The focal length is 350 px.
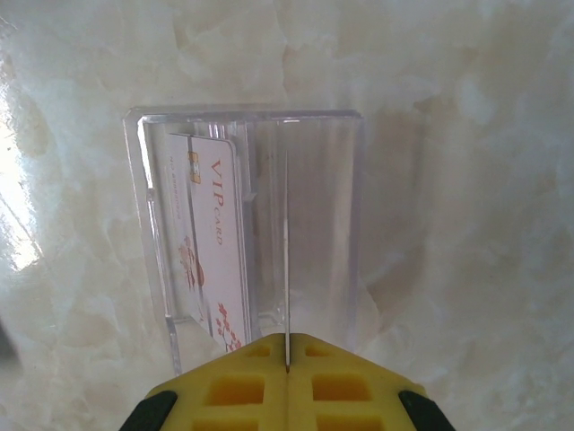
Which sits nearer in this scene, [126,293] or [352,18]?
[352,18]

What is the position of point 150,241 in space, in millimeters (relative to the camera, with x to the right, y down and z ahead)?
(-65, 10, 167)

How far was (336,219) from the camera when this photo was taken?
0.577 feet

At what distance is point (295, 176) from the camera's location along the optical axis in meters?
0.166

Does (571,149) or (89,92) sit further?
(571,149)

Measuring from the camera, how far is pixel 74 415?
19.3cm

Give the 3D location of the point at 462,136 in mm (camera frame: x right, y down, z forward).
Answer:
(85, -40, 170)

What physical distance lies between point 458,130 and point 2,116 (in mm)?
201

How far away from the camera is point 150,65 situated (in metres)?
0.144

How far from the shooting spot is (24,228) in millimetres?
158

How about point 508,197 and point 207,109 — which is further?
point 508,197

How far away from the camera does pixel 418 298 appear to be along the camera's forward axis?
0.197 m

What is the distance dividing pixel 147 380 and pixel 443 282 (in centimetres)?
17.2

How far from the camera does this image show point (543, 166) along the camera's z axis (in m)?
0.181

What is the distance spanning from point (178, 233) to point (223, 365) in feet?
0.329

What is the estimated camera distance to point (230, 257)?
122 millimetres

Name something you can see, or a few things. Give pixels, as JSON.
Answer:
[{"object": "credit card", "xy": [285, 251]}, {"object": "clear tray", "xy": [242, 113]}]

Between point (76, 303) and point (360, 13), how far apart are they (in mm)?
188
